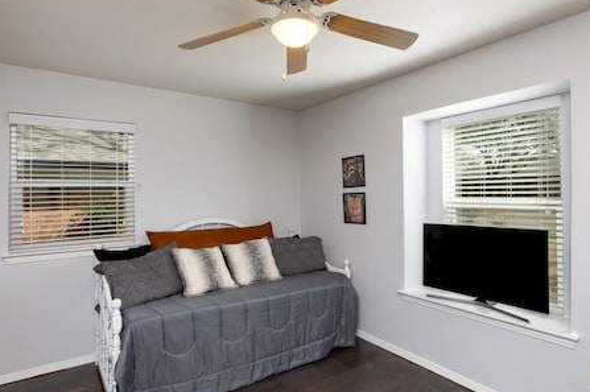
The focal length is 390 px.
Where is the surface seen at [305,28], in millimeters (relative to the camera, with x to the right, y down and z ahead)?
(49, -763, 1777)

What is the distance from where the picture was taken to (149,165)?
375 centimetres

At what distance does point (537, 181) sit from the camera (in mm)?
2730

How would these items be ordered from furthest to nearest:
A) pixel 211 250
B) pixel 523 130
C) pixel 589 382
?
pixel 211 250 → pixel 523 130 → pixel 589 382

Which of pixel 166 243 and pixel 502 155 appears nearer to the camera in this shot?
pixel 502 155

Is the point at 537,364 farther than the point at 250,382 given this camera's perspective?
No

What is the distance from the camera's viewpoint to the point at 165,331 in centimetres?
263

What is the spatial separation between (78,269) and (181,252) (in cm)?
97

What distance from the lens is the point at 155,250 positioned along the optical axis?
3.42 metres

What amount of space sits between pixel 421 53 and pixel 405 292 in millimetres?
1962

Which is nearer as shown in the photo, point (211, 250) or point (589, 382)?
point (589, 382)

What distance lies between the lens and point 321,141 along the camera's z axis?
4411 millimetres

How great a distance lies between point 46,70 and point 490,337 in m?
4.04

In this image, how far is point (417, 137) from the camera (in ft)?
11.4

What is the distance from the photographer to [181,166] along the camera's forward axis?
3.94 metres

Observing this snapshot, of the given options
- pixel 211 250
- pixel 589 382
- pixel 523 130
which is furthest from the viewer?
pixel 211 250

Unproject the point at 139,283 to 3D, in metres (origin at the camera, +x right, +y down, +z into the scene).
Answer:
(-1.14, 0.64, 2.87)

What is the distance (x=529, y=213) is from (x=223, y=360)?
2.48 meters

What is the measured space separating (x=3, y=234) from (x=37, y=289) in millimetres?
518

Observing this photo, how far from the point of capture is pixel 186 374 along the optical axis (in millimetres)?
2701

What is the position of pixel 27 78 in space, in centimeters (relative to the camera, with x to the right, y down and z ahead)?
(-217, -95, 319)

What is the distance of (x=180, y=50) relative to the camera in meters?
2.80

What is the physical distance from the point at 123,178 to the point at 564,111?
357 cm
